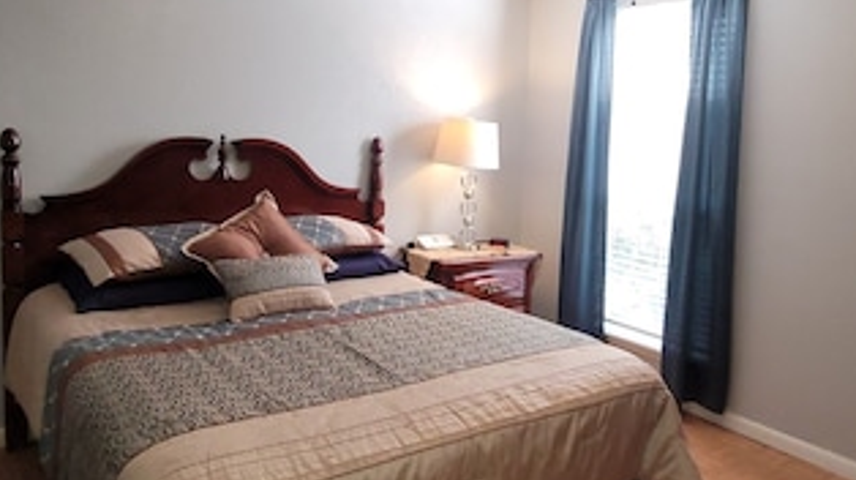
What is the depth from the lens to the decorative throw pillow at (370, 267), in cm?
346.7
